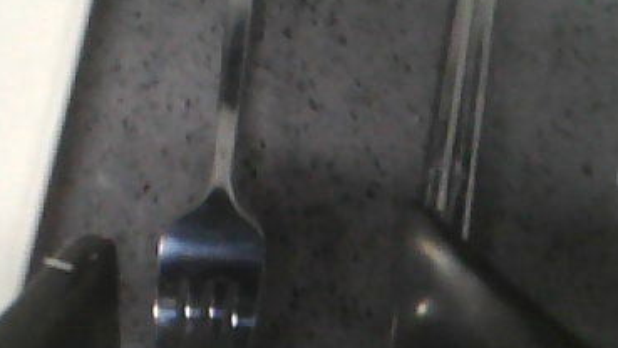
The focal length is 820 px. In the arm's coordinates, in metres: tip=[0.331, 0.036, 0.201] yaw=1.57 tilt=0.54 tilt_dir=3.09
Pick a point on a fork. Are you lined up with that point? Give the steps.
Fork: at (210, 251)
Spot straight below the gripper: (256, 262)
Offset right in the image ≈ -0.011 m
Offset up in the image ≈ 0.003 m
Image right, in the arm's axes = (cos(yaw), sin(yaw)) = (cos(1.57), sin(1.57)) = (0.001, 1.000)
Image up, in the arm's axes = (-sin(yaw), cos(yaw)) = (-1.000, 0.001)
Move = offset right · image right + offset up · image up = -0.011 · (0.001, 1.000) + 0.003 · (-1.000, 0.001) = (-0.003, -0.011) m
New position = tip + move = (0.331, 0.036) + (-0.003, -0.011) = (0.328, 0.025) m
Length of the move = √((-0.003)² + (-0.011)²) = 0.011 m
Lined up (within 0.02 m)? 0.011 < 0.02, so yes
